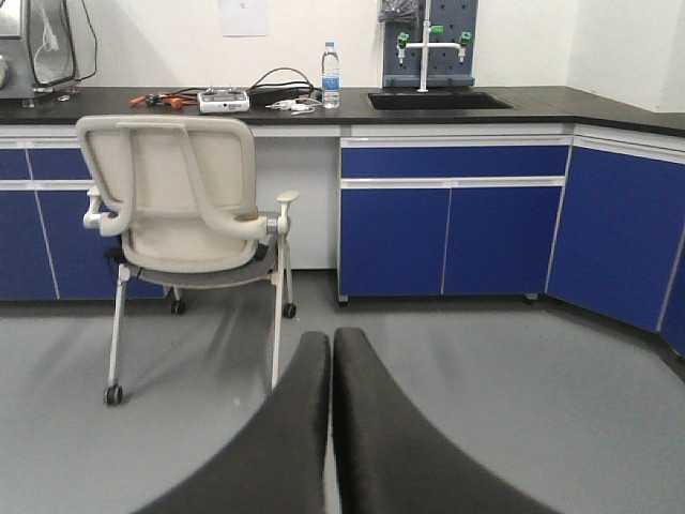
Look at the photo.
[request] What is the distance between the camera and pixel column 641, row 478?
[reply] around 1.31 m
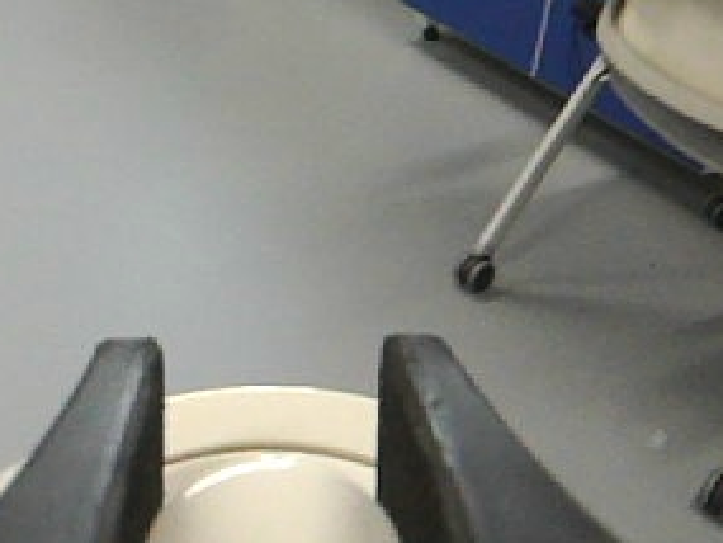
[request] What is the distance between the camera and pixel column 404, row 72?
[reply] around 2.61 m
